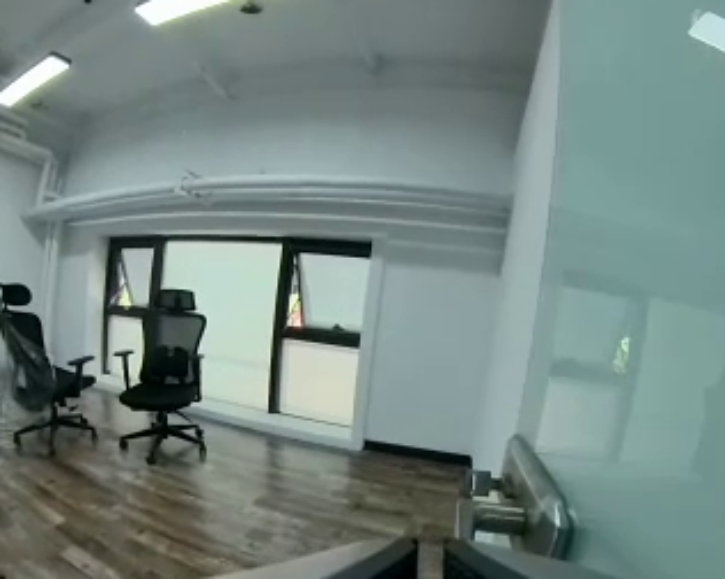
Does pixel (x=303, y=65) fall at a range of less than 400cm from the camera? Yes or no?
yes
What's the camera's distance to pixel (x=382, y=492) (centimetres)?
Measured from the camera, pixel (x=382, y=492) is 191.6cm away.
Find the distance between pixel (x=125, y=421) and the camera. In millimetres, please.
The z-distance from the camera to pixel (x=125, y=421) is 2537mm.
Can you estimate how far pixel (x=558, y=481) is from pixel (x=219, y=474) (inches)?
Going straight from pixel (x=219, y=474) to pixel (x=558, y=481) covers 90.0in.
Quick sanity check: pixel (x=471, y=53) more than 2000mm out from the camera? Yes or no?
yes
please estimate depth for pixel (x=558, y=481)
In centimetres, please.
The distance from the camera to pixel (x=558, y=481) is 20.4cm.
